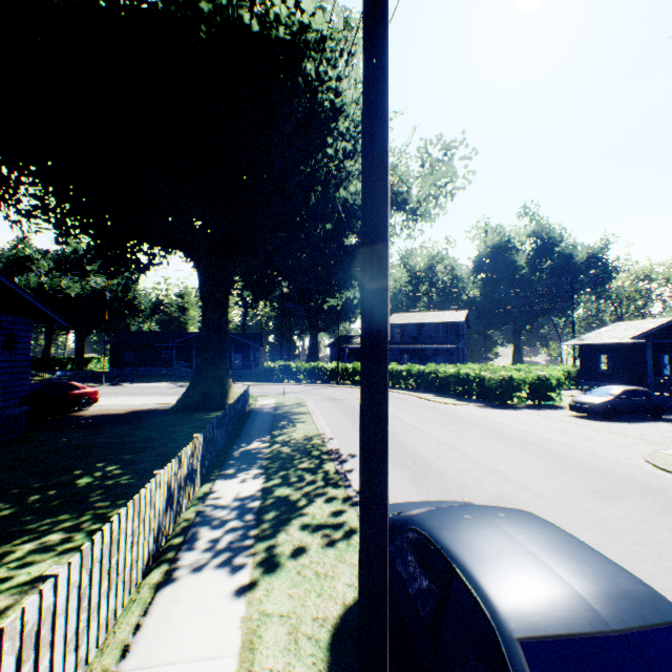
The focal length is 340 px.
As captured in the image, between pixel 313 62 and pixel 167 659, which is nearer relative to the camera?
pixel 167 659

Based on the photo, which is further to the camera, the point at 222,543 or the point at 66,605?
the point at 222,543

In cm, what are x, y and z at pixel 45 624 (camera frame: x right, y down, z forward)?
(-236, 234, 273)

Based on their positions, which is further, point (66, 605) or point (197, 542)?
point (197, 542)

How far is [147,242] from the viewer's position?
1535 centimetres

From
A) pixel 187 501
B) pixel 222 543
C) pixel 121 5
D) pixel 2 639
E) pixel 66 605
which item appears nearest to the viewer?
pixel 2 639

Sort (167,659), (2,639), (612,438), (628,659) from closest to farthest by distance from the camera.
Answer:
(628,659)
(2,639)
(167,659)
(612,438)

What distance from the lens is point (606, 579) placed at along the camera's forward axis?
242cm

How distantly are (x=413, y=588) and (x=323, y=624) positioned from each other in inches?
66.1

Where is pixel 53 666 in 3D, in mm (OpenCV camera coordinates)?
(-2398, 2799, 2848)

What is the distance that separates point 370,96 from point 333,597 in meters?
5.45

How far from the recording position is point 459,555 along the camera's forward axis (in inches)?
105

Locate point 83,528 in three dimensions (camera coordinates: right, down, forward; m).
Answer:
(-4.59, 3.50, 6.10)

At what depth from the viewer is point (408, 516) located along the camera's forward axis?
11.5 feet

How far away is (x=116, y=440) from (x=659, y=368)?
34.6 m

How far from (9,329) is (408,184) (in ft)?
70.3

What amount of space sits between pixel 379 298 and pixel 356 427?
13.2 metres

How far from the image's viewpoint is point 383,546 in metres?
2.35

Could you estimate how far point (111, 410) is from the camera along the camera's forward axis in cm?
1873

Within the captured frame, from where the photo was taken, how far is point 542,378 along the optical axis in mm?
23078

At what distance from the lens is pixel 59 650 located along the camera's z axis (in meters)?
2.91

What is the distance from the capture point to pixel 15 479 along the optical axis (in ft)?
27.6

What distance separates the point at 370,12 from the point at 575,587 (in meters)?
4.44
